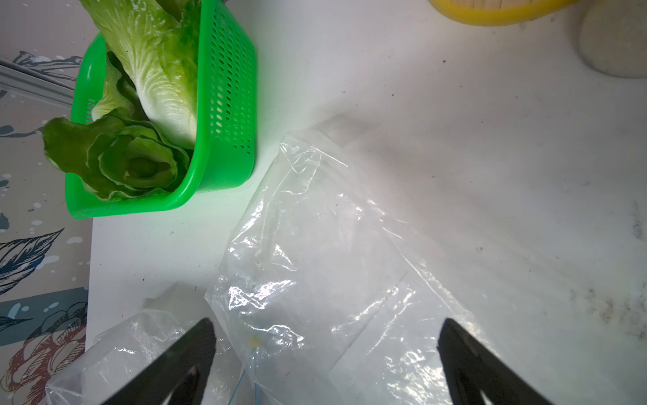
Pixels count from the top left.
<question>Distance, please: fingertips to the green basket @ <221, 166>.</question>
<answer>20.4cm</answer>
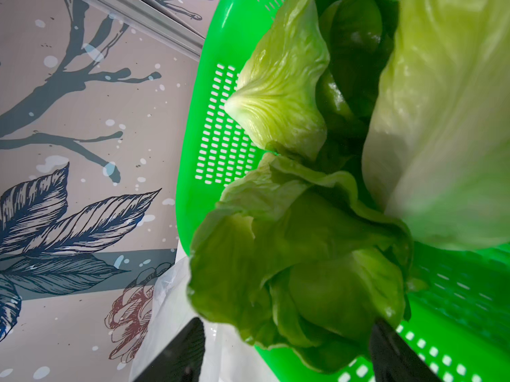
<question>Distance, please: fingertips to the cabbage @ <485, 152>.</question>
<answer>9.4cm</answer>
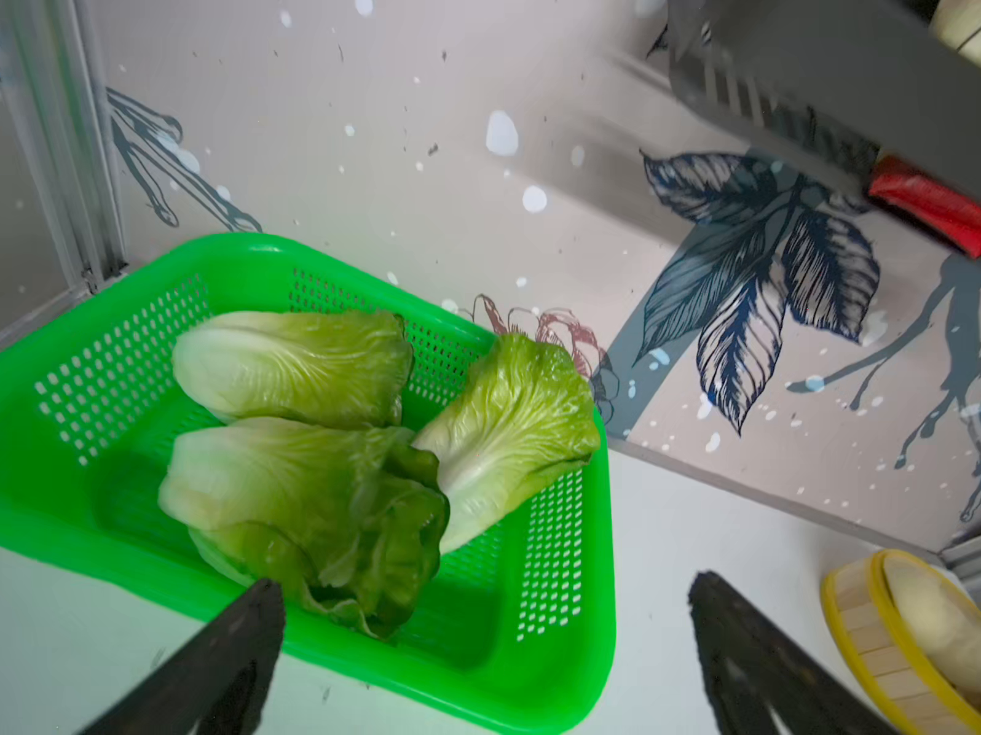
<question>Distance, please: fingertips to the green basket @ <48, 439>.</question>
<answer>30.2cm</answer>
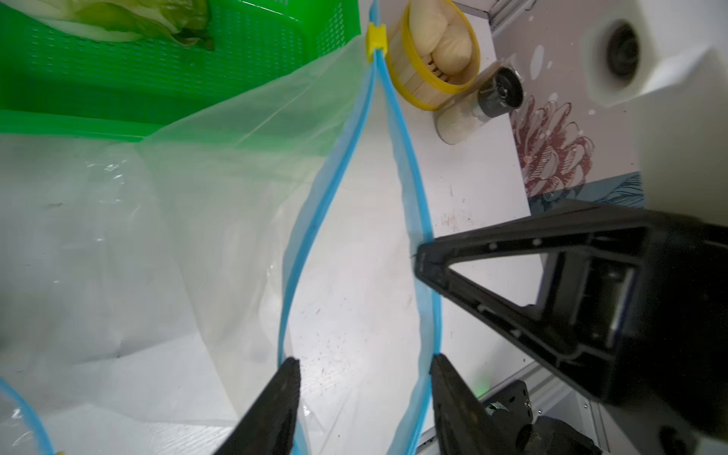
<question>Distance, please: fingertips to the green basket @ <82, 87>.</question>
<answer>38.8cm</answer>
